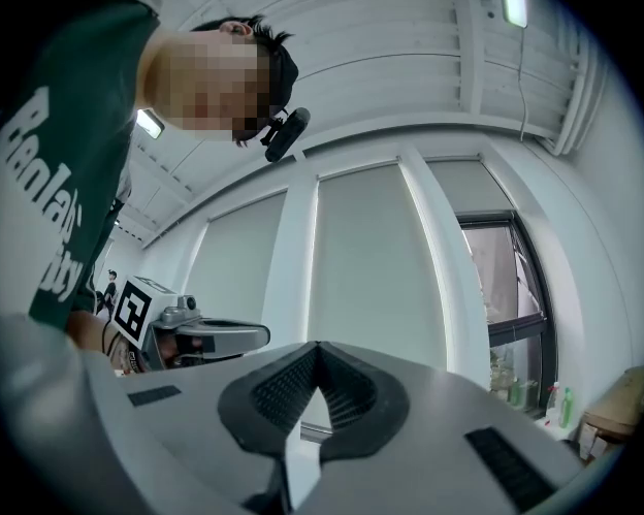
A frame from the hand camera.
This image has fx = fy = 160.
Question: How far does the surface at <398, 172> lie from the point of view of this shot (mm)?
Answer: 1101 mm

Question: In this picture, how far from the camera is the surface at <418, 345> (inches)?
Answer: 24.5 in

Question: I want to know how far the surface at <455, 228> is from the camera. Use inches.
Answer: 23.7 in

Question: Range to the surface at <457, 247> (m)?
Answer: 0.568 m

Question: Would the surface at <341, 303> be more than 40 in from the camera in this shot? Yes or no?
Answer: No

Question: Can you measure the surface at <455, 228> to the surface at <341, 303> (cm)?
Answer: 71.0 cm

